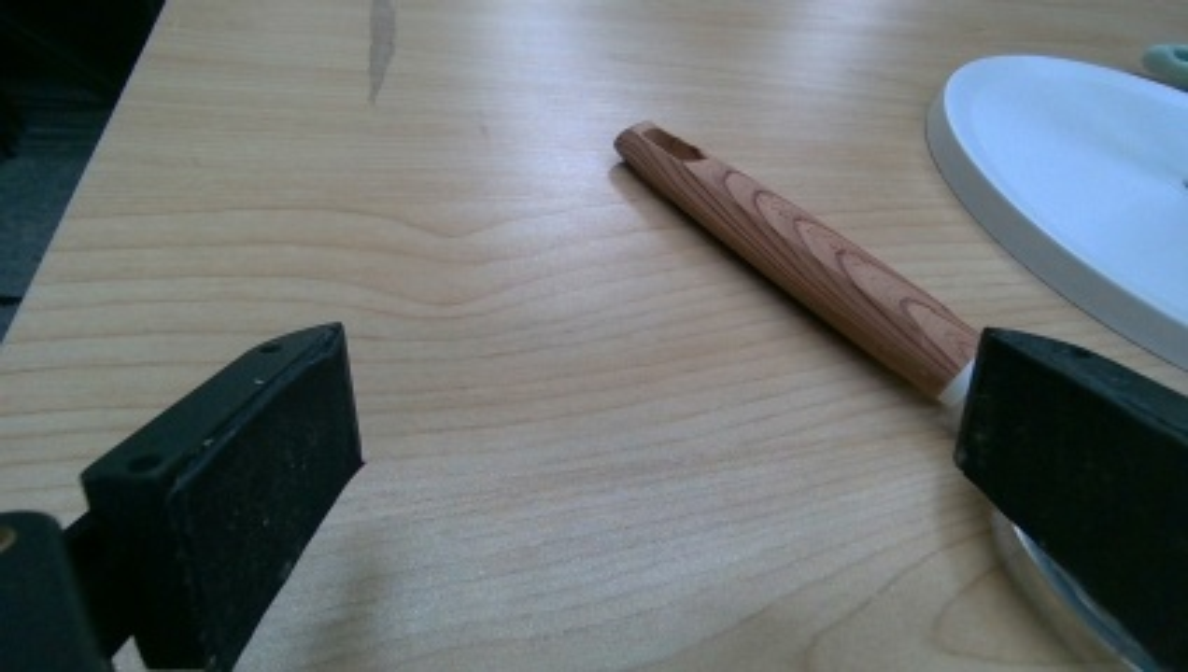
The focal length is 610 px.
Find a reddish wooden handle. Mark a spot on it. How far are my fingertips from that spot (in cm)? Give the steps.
Where the fingertips would meet: pixel (646, 376), depth: about 11.4 cm
Reddish wooden handle: pixel (900, 326), depth: about 14.6 cm
Forward = object depth - fingertip depth = 14.6 - 11.4 = 3.2 cm
Right of the fingertips: about 6.4 cm
Down from the fingertips: about -1.0 cm
Total distance = sqrt(forward^2 + right^2 + down^2) = sqrt(3.2^2 + 6.4^2 + (-1.0)^2) = 7.2 cm
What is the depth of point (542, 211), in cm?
17.6
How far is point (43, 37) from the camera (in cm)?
106.0
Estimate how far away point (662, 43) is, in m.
0.261
